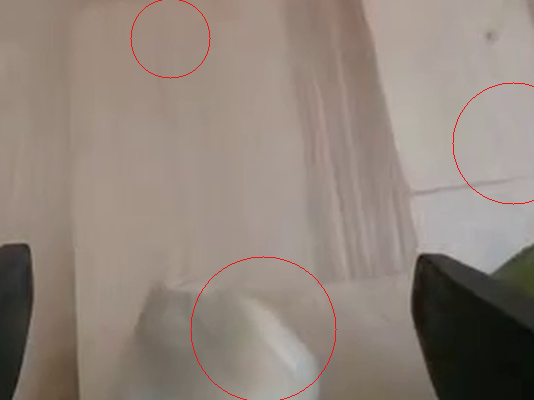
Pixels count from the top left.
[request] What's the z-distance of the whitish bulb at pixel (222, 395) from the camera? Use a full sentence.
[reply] The range from the camera to the whitish bulb at pixel (222, 395) is 5.5 in.
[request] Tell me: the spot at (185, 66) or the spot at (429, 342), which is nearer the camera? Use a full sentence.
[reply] Weighing the spot at (185, 66) against the spot at (429, 342) for camera distance, the nearer is the spot at (429, 342).
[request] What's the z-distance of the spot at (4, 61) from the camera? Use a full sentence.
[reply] The spot at (4, 61) lies at roughly 8.1 in from the camera.
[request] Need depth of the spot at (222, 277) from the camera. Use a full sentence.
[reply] The camera's distance to the spot at (222, 277) comes out to 7.1 in.
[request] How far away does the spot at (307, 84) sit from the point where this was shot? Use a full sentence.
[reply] Looking through the camera, the spot at (307, 84) is about 7.7 in away.
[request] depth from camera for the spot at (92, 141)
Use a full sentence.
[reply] The camera's distance to the spot at (92, 141) comes out to 7.7 in.
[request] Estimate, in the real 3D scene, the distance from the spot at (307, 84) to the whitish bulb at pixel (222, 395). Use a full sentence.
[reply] The spot at (307, 84) and the whitish bulb at pixel (222, 395) sit about 3.8 in from each other.
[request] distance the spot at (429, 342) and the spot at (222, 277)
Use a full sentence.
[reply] The Euclidean distance from the spot at (429, 342) to the spot at (222, 277) measures 3.3 in.
